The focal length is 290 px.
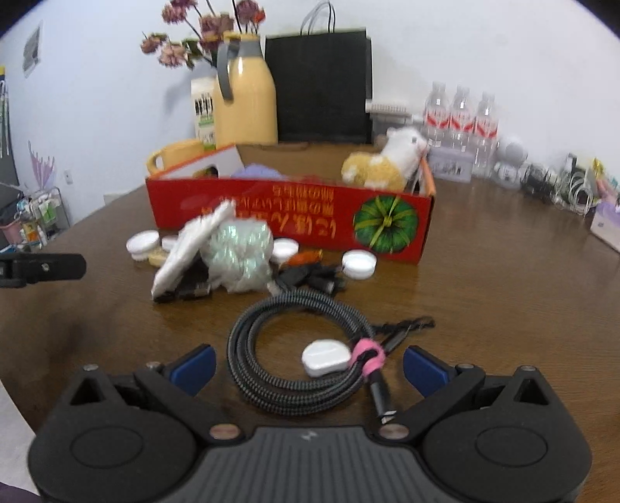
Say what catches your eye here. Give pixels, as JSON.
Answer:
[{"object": "coiled black braided cable", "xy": [279, 348]}]

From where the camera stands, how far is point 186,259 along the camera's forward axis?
20.1cm

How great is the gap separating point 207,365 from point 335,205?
184mm

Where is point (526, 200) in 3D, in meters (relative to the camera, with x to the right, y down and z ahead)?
(0.478, -0.176, 0.491)

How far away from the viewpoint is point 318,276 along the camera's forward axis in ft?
0.762

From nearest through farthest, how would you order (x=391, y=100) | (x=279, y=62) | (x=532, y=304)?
(x=532, y=304) → (x=279, y=62) → (x=391, y=100)

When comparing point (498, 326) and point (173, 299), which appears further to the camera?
point (173, 299)

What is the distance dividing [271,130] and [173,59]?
0.326 m

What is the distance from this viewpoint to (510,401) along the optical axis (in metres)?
0.061

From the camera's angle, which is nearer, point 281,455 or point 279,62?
point 281,455

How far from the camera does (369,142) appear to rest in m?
0.597

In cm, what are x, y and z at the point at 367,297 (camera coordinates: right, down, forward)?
(4.6, 1.5, 22.9)

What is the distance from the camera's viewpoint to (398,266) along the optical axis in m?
0.266

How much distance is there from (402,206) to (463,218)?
0.198 meters

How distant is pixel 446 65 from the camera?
0.503 metres

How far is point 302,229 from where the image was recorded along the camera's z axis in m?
0.280

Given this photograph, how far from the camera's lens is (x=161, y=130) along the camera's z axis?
2.765ft

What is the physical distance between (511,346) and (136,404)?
0.234 m
